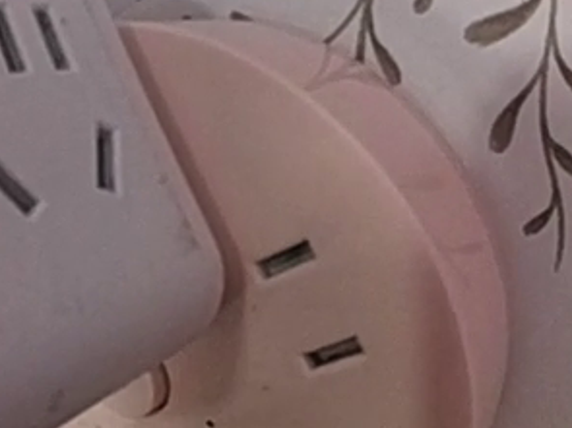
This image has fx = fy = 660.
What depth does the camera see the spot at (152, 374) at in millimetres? 87 millimeters.
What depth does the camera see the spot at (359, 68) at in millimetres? 93 millimeters.
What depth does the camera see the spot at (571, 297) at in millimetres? 92 millimeters.
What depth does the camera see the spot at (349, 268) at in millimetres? 73 millimeters.
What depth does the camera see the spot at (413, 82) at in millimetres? 95 millimeters.
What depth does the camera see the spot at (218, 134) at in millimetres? 75 millimeters.
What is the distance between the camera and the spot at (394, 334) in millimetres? 73 millimeters.
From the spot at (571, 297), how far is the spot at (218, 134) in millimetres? 57 millimeters.
